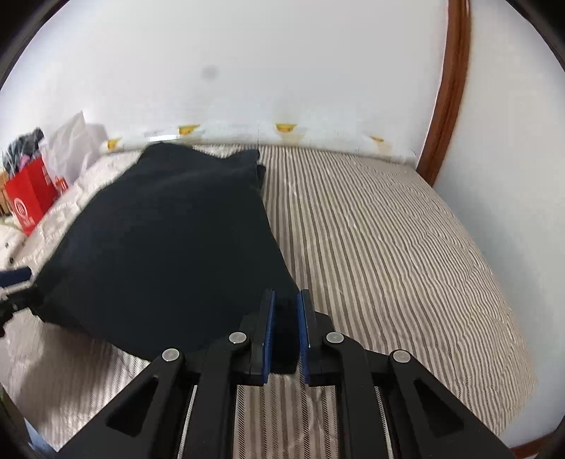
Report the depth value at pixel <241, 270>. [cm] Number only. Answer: 17.2
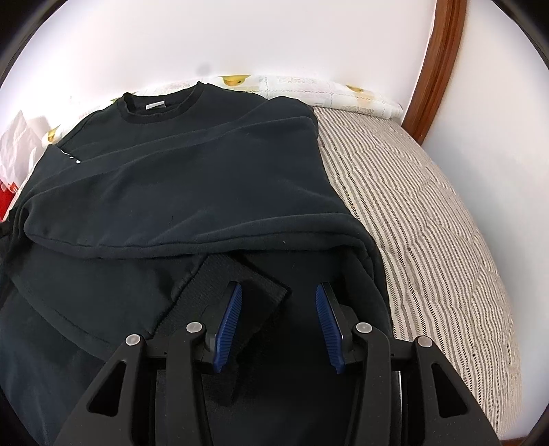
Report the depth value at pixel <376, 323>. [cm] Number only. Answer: 10.4
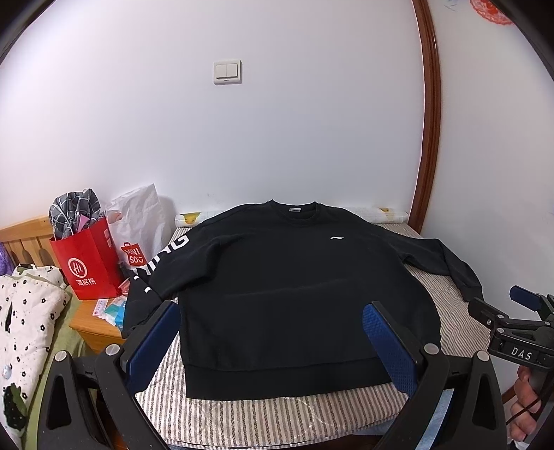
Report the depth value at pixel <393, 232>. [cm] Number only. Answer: 63.8
